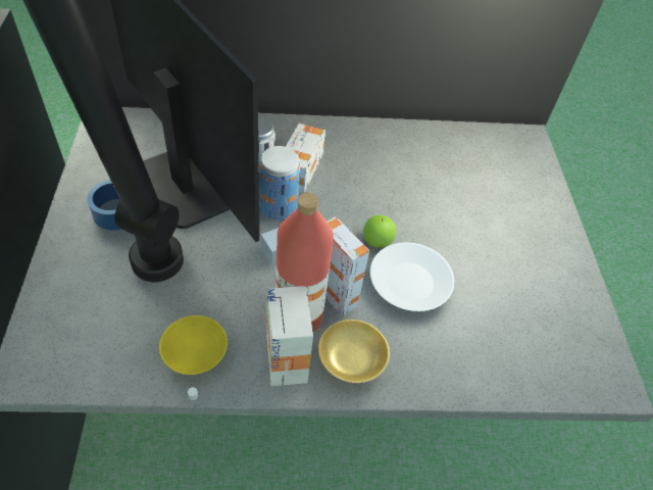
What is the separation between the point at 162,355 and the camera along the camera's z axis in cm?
101.2

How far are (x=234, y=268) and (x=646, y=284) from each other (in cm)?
183.1

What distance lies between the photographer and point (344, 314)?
1.118m

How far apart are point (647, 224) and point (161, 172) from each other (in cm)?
210.0

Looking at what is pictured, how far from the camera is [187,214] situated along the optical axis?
122.9 centimetres

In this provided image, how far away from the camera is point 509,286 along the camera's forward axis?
3.913ft

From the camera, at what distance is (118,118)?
826 millimetres

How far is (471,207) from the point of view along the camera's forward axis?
131.9 cm

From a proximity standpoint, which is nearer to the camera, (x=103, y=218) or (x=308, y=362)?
(x=308, y=362)

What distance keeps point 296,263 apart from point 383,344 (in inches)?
9.88

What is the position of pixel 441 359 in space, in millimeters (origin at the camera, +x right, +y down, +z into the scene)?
(204, 205, 1077)

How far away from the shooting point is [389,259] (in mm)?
1195

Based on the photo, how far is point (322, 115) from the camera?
1475 millimetres

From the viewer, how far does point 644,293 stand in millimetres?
2307

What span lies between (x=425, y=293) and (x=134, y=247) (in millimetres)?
564

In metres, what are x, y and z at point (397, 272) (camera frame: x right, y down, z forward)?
(0.139, 0.053, 1.187)

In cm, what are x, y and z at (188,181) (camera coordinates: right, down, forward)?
(-28.8, -13.3, 124.6)

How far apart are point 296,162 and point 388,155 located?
0.319 m

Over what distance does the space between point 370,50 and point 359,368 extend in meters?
0.719
